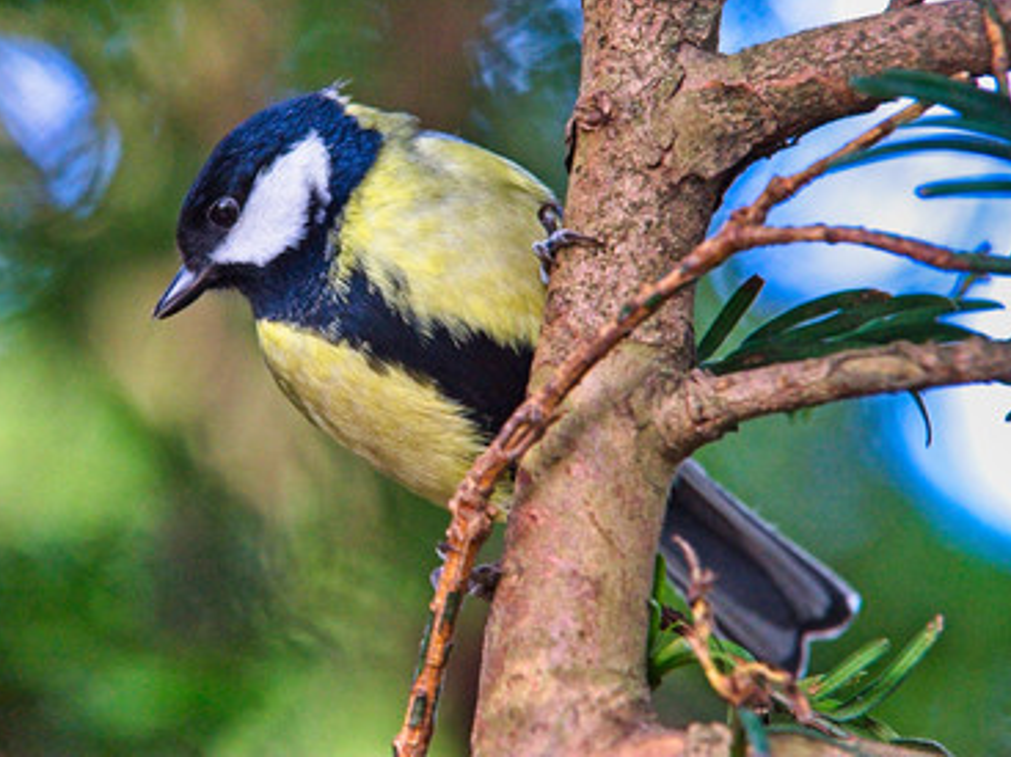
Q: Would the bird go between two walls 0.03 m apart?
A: No
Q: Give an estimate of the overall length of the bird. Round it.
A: It's about 0.13 m long.
